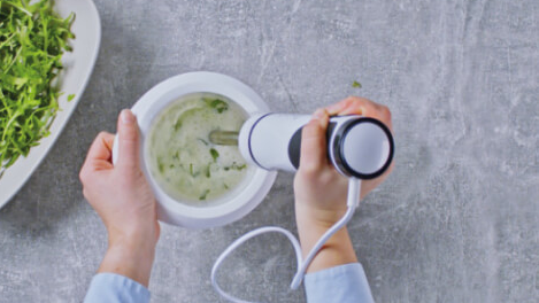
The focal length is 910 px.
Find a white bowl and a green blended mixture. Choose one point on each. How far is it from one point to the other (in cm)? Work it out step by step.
White bowl: pixel (243, 191), depth ≈ 104.7 cm
Green blended mixture: pixel (195, 149), depth ≈ 107.0 cm
Difference in the image plane ≈ 7.3 cm
Depth difference = 107.0 - 104.7 = 2.3 cm
Straight-line distance = √(difference in the image plane² + depth difference²) = √(7.3² + 2.3²) = 7.7 cm
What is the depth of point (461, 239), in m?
1.20
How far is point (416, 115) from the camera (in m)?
1.20
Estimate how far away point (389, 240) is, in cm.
120.3
